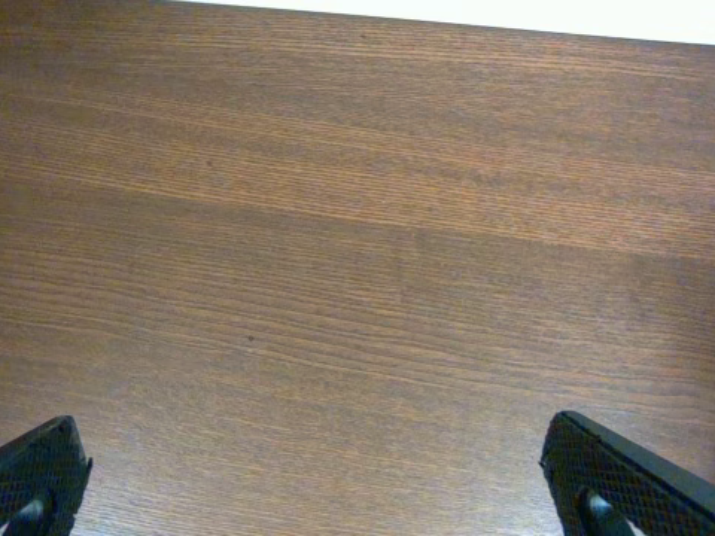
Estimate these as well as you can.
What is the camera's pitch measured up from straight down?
5°
